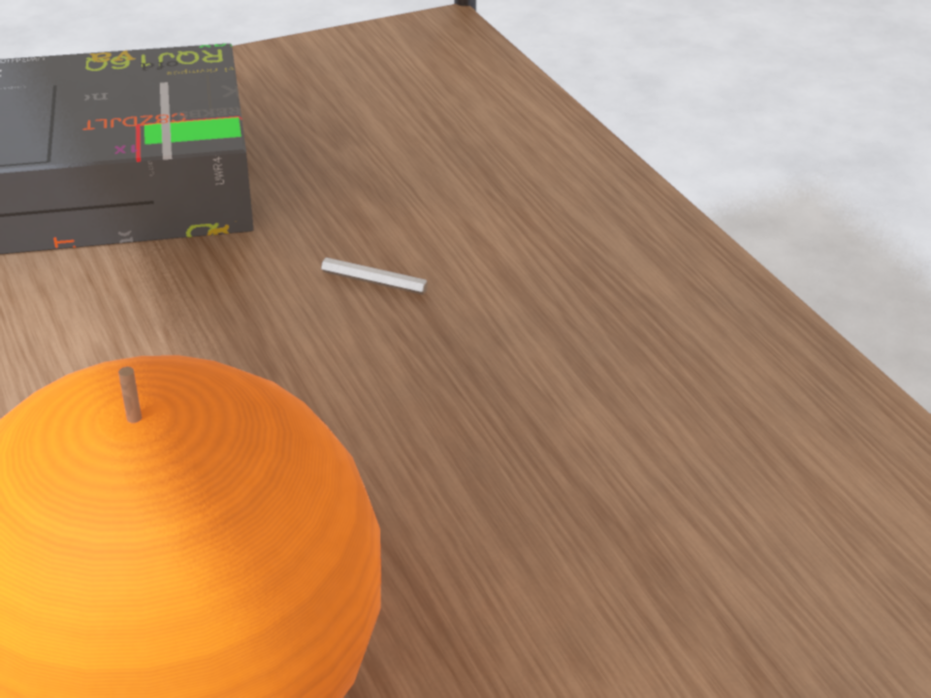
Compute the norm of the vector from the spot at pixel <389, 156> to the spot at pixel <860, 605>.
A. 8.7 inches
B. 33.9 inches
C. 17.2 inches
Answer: A.
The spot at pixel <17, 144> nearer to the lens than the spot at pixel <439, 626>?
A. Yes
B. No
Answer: B.
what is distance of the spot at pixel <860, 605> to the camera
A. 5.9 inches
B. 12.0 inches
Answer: B.
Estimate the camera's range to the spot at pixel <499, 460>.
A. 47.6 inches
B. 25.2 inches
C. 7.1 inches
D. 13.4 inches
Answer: D.
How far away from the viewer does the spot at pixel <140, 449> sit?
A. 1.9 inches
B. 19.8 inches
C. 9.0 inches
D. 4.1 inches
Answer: C.
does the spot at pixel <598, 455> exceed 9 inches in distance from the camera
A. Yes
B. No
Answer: A.
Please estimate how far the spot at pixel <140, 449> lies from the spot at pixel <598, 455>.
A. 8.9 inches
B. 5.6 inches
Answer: B.
